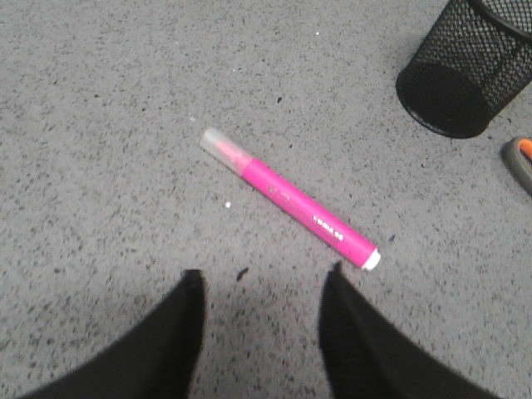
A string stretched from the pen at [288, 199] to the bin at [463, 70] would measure 15 cm.
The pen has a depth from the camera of 25 cm.
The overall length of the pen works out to 13 cm.
